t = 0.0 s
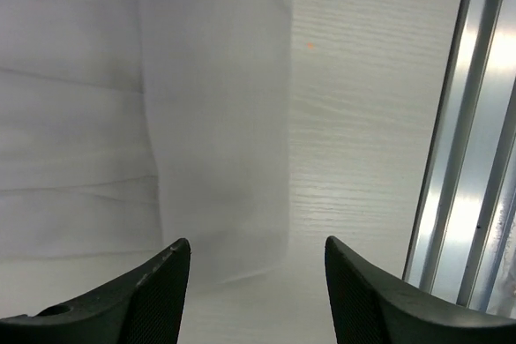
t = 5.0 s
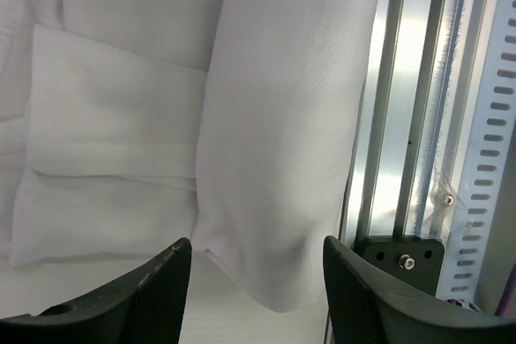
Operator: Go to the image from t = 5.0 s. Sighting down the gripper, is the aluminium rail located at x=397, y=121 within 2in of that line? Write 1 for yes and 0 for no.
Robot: 0
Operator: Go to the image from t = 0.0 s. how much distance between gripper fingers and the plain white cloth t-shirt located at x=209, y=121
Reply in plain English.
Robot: My estimate: 3.5in.
